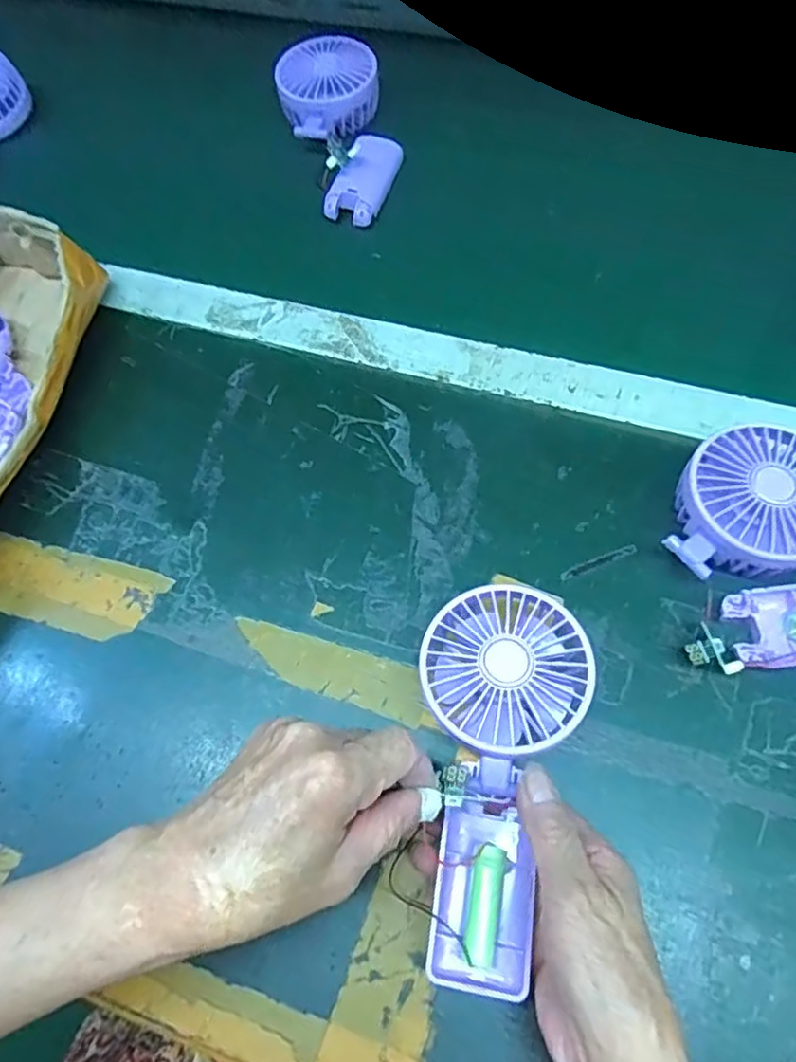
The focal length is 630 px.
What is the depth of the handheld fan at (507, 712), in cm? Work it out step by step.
Edge pixels: (522, 584), (434, 986)
Physical size ≈ 20.1 cm
Apparent size = √((522 - 434)² + (986 - 584)²) = 412 px
Depth = focal length · physical size / apparent size = 630 · 20.1 / 412 = 30.7 cm
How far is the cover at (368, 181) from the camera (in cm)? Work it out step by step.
Edge pixels: (377, 136), (334, 222)
Physical size ≈ 8.0 cm
Apparent size = √((377 - 334)² + (222 - 136)²) = 96 px
Depth = focal length · physical size / apparent size = 630 · 8.0 / 96 = 52.5 cm
